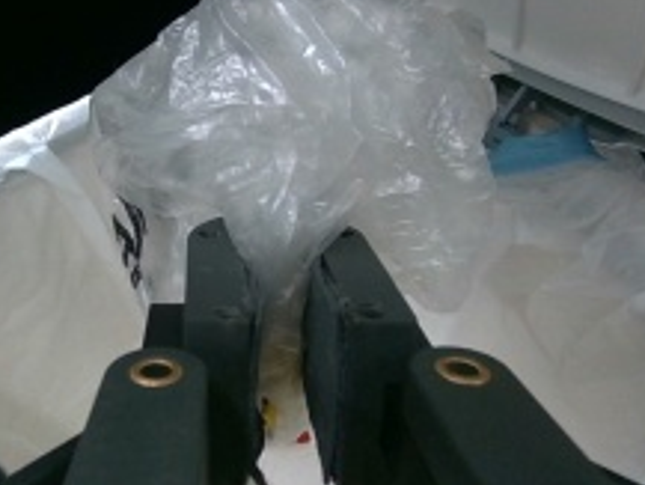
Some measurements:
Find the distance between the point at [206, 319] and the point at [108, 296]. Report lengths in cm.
18.5cm
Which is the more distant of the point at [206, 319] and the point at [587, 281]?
the point at [587, 281]
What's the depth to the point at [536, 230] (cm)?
19.5cm
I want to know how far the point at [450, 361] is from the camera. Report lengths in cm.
7.6cm
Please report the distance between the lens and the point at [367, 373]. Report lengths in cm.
7.9cm
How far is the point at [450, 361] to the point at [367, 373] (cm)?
1.0cm
